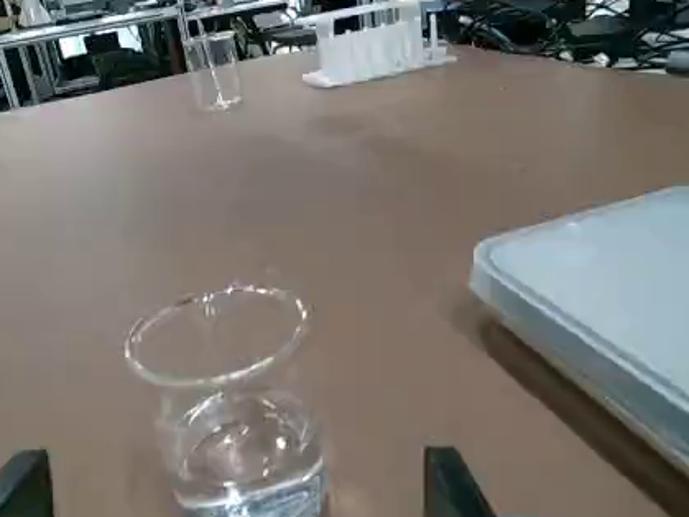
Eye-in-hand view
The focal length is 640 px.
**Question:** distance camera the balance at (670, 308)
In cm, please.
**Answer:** 24.5

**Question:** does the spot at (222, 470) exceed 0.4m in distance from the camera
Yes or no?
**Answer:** no

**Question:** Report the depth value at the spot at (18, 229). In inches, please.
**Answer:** 20.6

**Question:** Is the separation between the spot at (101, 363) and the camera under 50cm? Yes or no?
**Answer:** yes

